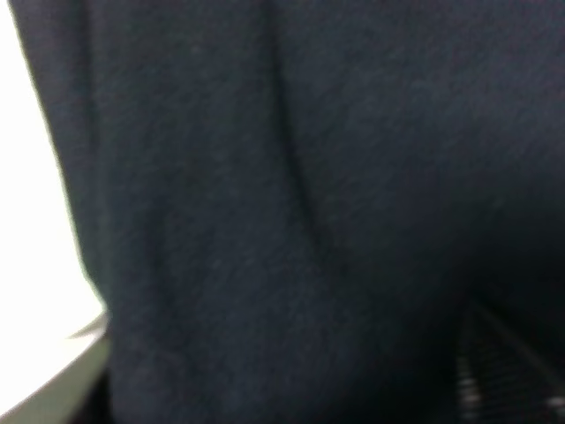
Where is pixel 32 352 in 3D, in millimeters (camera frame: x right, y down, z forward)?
(-59, 34, 127)

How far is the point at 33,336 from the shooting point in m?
0.127

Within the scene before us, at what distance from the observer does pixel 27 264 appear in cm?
12.6

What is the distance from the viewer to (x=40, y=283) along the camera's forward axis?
12.6 cm

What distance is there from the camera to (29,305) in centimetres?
12.7

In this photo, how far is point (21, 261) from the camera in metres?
0.126

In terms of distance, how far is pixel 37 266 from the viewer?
0.414 ft

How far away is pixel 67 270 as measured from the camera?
0.127 metres

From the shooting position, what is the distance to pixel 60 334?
0.128 metres

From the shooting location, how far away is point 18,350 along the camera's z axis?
0.127 metres
